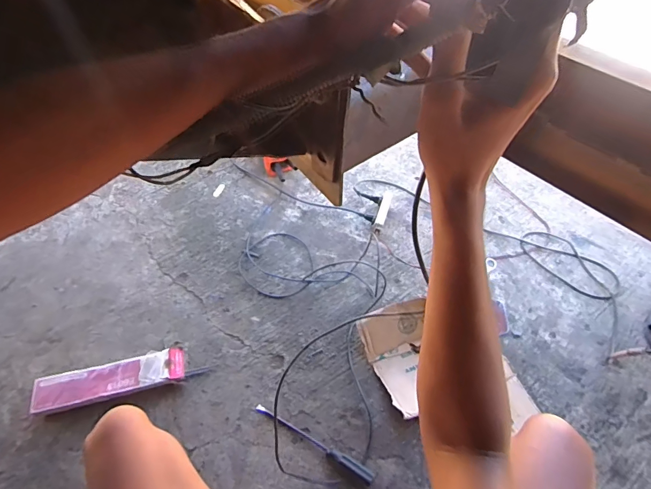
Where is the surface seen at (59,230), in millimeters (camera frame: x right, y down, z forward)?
(-826, -42, 1254)

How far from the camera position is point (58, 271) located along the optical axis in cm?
114.1

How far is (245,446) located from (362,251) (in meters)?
0.557

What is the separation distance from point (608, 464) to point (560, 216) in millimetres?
718

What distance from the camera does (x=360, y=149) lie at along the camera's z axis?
0.452 m

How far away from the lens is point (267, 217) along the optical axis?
48.03 inches

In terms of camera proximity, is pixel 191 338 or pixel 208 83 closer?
pixel 208 83

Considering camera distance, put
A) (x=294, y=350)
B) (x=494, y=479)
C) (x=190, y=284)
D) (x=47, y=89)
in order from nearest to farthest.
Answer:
(x=47, y=89), (x=494, y=479), (x=294, y=350), (x=190, y=284)

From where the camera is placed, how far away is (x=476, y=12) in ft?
0.646

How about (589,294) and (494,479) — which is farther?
(589,294)

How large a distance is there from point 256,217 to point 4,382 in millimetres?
734

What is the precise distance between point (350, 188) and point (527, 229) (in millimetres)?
540

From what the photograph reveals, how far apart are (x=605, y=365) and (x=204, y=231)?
1.075 metres

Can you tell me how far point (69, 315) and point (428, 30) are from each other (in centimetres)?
113.7

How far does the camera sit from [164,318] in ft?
3.383

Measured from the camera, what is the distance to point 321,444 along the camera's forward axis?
2.682 feet

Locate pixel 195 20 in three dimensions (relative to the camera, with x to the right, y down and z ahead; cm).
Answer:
(-9.1, -15.6, 28.0)

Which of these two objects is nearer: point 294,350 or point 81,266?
point 294,350

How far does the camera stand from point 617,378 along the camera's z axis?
885mm

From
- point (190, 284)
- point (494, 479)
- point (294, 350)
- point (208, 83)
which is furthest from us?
point (190, 284)

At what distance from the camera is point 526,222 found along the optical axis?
48.02 inches

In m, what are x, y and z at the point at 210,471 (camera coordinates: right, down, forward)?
(-0.232, 0.457, 0.814)

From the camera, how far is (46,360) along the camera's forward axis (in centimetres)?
97.2
